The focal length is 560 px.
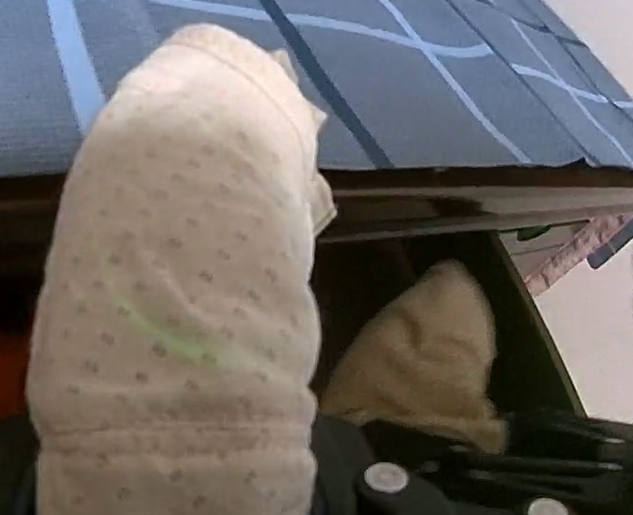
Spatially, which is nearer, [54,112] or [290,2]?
[54,112]

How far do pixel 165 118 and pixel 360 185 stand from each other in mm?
110

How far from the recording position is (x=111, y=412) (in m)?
0.071

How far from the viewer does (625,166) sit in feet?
1.288

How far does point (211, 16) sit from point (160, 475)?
0.200 meters

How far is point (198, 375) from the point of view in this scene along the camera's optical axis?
0.075 metres

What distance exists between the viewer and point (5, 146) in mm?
130

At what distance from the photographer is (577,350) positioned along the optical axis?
0.840 m

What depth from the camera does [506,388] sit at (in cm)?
35.6

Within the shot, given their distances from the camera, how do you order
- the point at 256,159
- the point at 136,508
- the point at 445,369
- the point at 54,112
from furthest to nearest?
1. the point at 445,369
2. the point at 54,112
3. the point at 256,159
4. the point at 136,508

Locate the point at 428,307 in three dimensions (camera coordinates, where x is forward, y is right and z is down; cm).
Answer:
(28.5, 5.9, 2.6)

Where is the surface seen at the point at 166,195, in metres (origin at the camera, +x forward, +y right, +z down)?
(0.085, -0.024, -0.010)

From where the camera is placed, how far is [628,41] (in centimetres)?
68.3

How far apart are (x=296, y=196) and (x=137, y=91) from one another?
0.117ft

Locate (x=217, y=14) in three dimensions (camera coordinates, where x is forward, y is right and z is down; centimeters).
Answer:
(22.1, -3.9, -10.4)

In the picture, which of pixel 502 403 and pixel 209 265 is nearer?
pixel 209 265

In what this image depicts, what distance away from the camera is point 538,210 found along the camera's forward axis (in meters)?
0.292

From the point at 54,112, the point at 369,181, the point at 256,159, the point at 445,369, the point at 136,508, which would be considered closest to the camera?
the point at 136,508

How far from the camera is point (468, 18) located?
40.2cm

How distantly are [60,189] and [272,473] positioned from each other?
0.321 ft

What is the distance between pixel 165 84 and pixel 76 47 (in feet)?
0.302

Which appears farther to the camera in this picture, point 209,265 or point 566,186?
point 566,186
